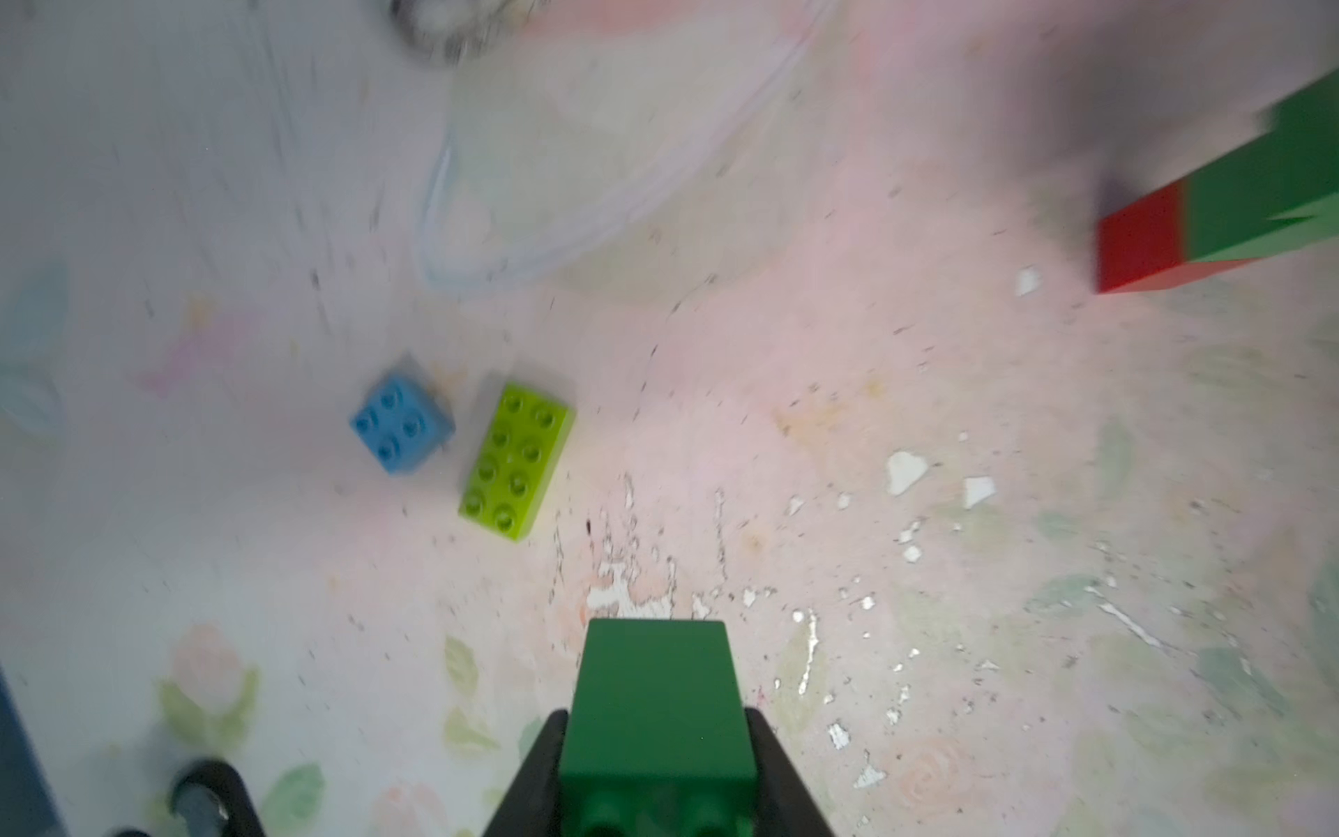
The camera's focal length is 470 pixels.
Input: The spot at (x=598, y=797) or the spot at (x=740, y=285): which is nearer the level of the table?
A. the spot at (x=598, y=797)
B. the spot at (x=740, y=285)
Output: B
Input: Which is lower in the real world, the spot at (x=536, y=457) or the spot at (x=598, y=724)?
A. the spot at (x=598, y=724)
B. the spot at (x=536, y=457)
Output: B
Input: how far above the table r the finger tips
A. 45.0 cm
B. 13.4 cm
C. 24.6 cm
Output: B
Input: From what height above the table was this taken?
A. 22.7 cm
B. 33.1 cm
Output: A
